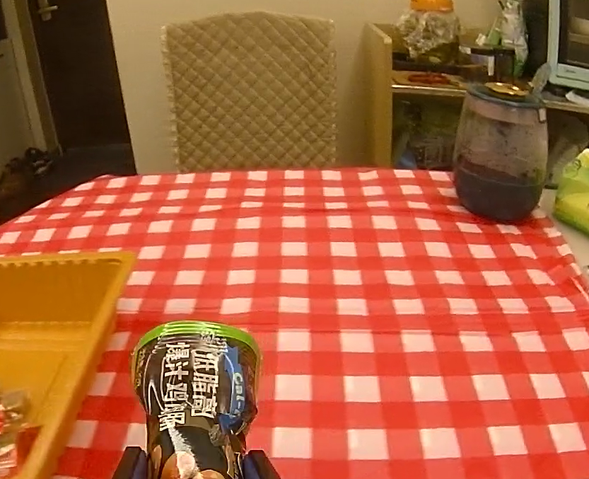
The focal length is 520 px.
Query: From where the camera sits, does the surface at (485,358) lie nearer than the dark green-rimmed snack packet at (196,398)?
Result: no
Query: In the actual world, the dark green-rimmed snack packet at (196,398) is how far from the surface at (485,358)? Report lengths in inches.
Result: approximately 14.1 inches
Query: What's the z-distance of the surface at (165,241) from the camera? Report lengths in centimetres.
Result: approximately 62.4 centimetres
